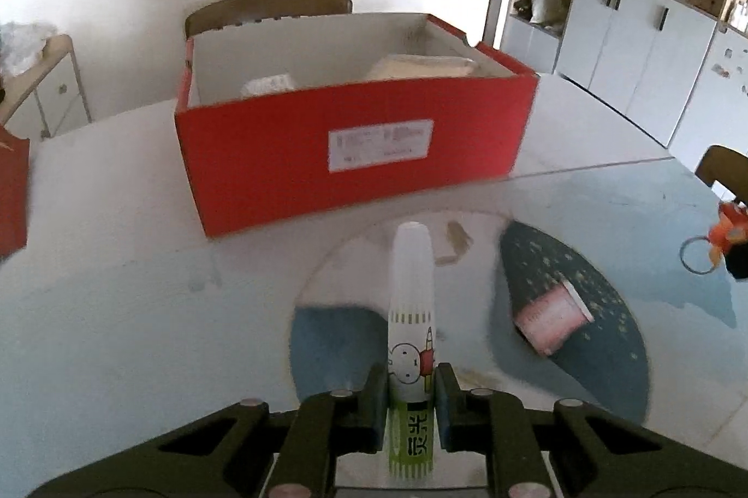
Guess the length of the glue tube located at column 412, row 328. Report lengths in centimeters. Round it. About 9 cm.
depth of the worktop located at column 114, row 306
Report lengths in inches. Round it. 9 in, roughly.
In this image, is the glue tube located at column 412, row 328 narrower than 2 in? yes
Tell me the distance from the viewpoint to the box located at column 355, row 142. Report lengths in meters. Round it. 0.28 m, roughly.
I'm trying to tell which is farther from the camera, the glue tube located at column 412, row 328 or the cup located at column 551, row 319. That would be the cup.
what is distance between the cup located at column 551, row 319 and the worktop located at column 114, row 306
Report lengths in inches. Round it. Straight line: 12 in.
